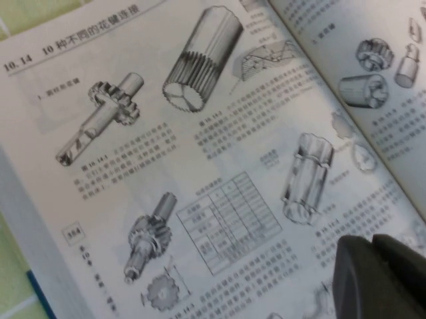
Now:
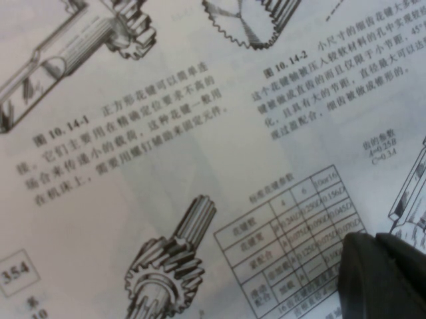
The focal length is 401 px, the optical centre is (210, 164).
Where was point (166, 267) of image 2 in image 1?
[150, 231]
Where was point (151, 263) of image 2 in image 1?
[142, 229]
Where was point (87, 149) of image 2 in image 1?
[107, 171]
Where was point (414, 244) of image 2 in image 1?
[299, 214]
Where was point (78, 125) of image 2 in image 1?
[102, 159]
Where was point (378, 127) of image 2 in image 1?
[266, 148]
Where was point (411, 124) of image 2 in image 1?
[286, 145]
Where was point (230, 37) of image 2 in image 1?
[179, 108]
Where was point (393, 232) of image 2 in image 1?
[285, 208]
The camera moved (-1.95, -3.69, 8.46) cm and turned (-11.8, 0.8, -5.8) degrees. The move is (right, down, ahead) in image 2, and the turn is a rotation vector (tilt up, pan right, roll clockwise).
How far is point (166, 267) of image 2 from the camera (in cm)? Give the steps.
Same point in image 1: (150, 231)
Lens distortion: small
Without the rotation = (150, 231) rotated by (11.8, -0.8, 5.8) degrees = (143, 141)
Parallax in y = 141 - 267 = -126 px
Pixels from centre = 141 - 164 = -23 px
Depth = (focal length * move down - pixels from centre * move ahead) / parallax = (401 * (-3.69) - (-23) * 8.46) / (-126) = (-1479.69 - (-194.58)) / (-126) = -1285.11 / (-126) = 10.2 cm
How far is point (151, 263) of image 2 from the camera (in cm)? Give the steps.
Same point in image 1: (142, 229)
Lens distortion: small
Without the rotation = (142, 229) rotated by (11.8, -0.8, 5.8) degrees = (135, 139)
Parallax in y = 139 - 263 = -124 px
Pixels from centre = 139 - 164 = -25 px
Depth = (focal length * move down - pixels from centre * move ahead) / parallax = (401 * (-3.69) - (-25) * 8.46) / (-124) = (-1479.69 - (-211.5)) / (-124) = -1268.19 / (-124) = 10.2 cm
